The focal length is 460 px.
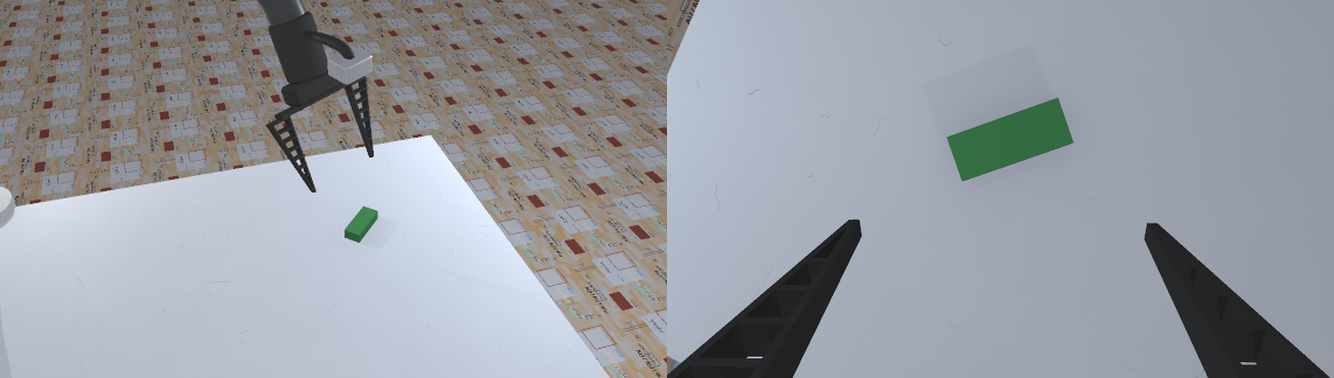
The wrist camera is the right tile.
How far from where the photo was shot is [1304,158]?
9.38 inches

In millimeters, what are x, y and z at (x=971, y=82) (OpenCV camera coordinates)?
(-16, -58, 248)

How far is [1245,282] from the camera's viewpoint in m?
0.244

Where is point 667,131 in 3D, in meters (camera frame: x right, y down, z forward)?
(-0.191, -0.033, 0.262)

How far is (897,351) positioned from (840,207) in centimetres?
8.7

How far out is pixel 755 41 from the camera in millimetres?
255

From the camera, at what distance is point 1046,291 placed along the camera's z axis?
0.825 ft

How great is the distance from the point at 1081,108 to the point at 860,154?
124mm

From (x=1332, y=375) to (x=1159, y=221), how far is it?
123 millimetres

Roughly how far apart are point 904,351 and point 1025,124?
144 millimetres

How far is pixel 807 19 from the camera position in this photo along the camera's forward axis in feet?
0.829

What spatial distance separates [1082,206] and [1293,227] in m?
0.112

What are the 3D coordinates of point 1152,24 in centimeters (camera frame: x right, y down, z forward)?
(8.0, -8.7, 24.0)

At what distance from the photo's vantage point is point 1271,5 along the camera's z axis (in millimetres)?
235

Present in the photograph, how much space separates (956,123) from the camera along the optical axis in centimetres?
25.0

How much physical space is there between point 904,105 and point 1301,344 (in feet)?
0.819

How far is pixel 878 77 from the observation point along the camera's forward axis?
0.252m

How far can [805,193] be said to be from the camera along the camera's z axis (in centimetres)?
25.8
